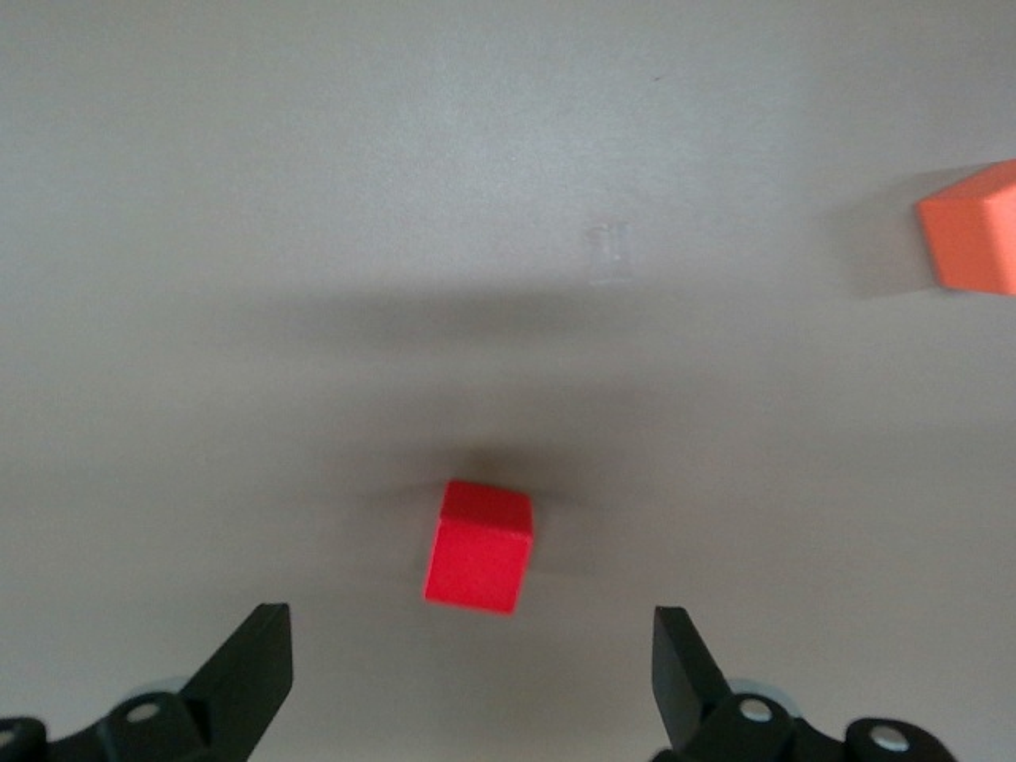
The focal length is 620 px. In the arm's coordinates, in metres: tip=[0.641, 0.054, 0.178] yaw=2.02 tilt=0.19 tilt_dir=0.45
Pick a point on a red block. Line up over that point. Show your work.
Red block: at (484, 524)
Where the gripper would land: (494, 408)
Error right in the picture ≈ -0.005 m
Error up in the picture ≈ -0.047 m
Picture right, in the arm's axes = (cos(yaw), sin(yaw)) = (cos(2.02), sin(2.02)) = (-0.434, 0.901)
Picture up, in the arm's axes = (-sin(yaw), cos(yaw)) = (-0.901, -0.434)
Move = error right * picture right + error up * picture up = -0.005 * (-0.434, 0.901) + (-0.047) * (-0.901, -0.434) = (0.045, 0.016) m
New position = tip + move = (0.641, 0.054) + (0.045, 0.016) = (0.686, 0.070) m
Length of the move = sqrt(0.045^2 + 0.016^2) = 0.048 m
Lined up already (within 0.02 m)? 0.048 >= 0.02, so no
